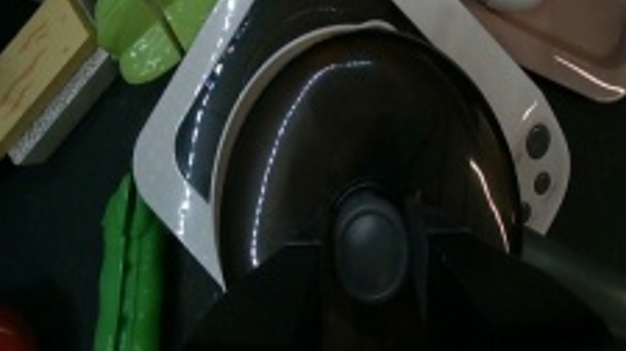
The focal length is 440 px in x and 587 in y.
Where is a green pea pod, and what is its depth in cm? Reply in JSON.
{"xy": [126, 346], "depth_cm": 22.8}
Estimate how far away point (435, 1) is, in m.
0.223
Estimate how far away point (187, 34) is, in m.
0.220
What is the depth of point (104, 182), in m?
0.253
